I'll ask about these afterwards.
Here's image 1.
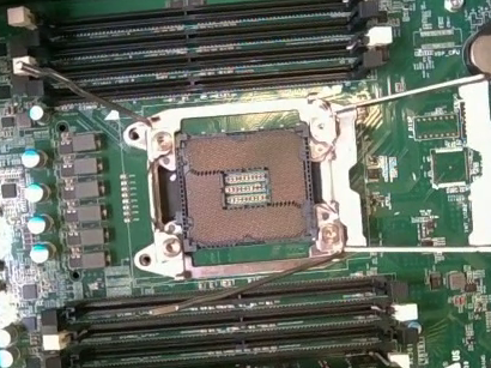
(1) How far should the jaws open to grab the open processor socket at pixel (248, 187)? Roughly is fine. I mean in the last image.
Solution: 9cm
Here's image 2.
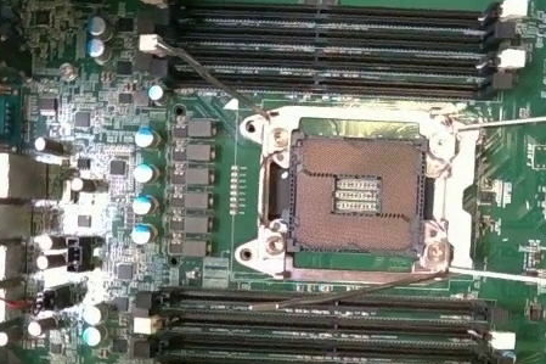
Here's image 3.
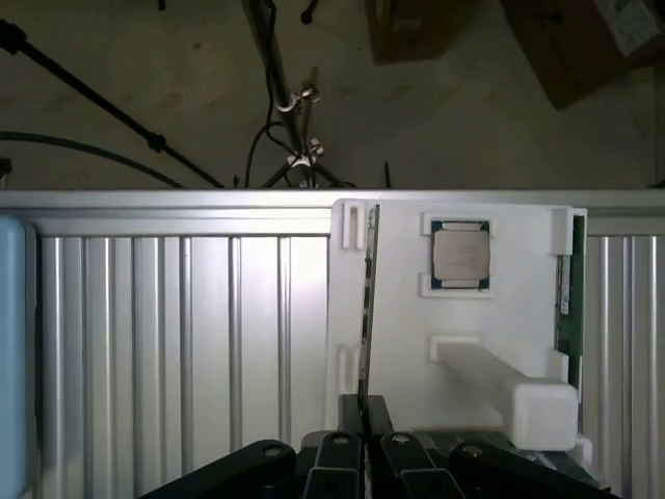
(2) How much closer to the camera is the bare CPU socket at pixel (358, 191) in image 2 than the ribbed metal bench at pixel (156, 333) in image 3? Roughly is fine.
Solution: 11cm
